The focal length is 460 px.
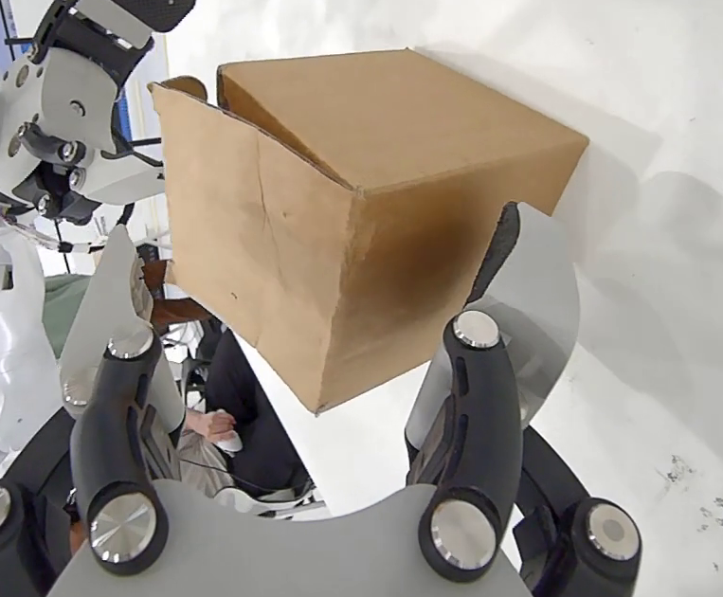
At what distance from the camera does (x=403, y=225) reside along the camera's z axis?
10.1 centimetres

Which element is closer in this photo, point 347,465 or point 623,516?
point 623,516

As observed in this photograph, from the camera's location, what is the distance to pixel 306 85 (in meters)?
0.118

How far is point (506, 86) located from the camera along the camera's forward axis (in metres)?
0.140

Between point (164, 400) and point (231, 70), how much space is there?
89 mm

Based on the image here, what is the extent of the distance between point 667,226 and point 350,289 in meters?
0.083

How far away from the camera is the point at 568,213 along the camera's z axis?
0.458ft

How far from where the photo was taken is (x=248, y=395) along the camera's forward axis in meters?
1.222

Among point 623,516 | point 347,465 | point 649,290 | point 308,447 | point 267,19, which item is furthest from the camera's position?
point 308,447

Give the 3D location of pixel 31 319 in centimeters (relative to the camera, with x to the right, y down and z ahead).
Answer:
(-27.4, 2.1, 35.3)

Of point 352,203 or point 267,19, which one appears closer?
point 352,203

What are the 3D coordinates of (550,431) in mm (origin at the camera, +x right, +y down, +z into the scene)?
(66, 47, 175)

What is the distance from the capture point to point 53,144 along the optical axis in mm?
167

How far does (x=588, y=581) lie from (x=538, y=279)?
50 mm

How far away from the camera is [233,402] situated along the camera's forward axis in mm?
1220

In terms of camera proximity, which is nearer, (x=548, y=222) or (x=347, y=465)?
(x=548, y=222)

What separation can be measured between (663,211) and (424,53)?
0.101 metres

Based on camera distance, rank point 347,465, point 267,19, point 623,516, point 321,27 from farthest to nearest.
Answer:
1. point 347,465
2. point 267,19
3. point 321,27
4. point 623,516

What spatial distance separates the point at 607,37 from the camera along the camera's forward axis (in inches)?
4.34

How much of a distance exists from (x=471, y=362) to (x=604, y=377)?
0.085 metres

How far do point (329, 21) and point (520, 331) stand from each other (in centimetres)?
19.0

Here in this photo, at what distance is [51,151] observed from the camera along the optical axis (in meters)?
0.166

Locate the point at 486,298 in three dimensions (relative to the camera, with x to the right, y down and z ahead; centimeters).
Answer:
(2.4, 0.0, 9.4)
